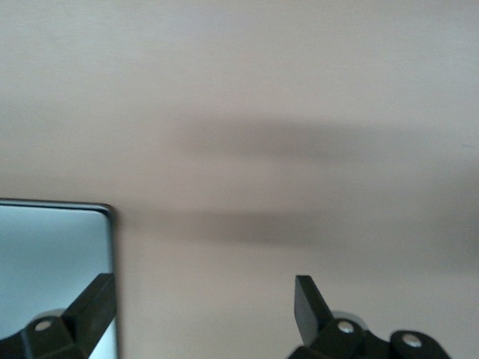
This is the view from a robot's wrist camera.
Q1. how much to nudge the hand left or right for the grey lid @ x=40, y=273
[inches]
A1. 6.6 inches to the left

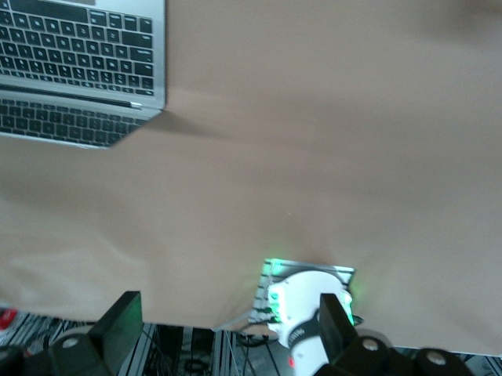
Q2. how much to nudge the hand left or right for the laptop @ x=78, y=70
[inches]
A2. 9.0 inches to the left

